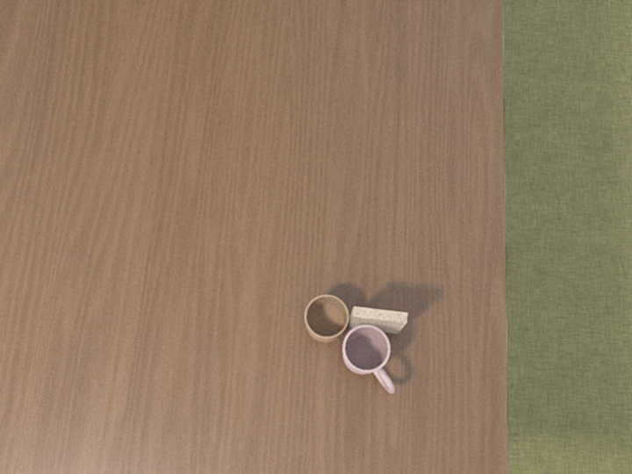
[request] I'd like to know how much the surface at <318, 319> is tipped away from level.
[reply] approx. 0 deg
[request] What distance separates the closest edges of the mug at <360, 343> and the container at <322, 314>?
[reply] approx. 0.9 cm
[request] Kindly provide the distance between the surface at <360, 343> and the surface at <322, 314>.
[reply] approx. 7.9 cm
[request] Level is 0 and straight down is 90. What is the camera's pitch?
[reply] approx. 74 deg
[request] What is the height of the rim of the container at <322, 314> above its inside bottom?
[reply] approx. 5.3 cm
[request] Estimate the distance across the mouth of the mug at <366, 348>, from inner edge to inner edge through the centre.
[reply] approx. 6.6 cm
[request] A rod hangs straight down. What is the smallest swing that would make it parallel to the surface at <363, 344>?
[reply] approx. 90 deg
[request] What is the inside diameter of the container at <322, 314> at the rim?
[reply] approx. 6.5 cm
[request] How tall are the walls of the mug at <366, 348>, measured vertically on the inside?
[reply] approx. 7.1 cm
